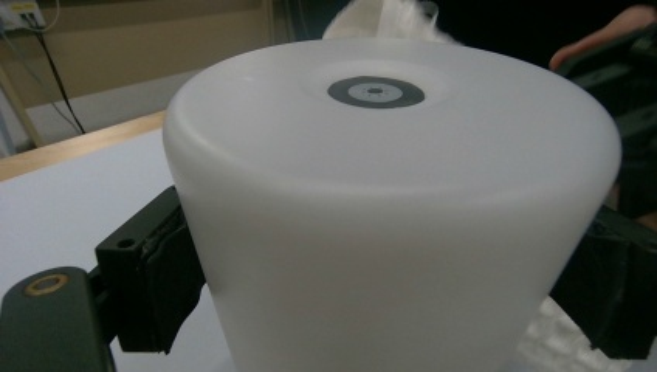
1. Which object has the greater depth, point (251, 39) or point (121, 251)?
Point (251, 39) is further away.
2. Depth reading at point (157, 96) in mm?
Depth: 1556 mm.
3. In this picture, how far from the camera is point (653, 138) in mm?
Its depth is about 114 mm.
